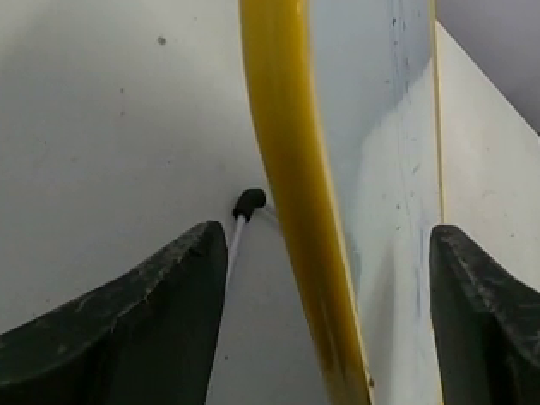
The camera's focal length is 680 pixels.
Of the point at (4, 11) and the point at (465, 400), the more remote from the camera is the point at (4, 11).
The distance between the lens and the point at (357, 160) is 0.114 m.
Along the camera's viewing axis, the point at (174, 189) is 0.360 m out.
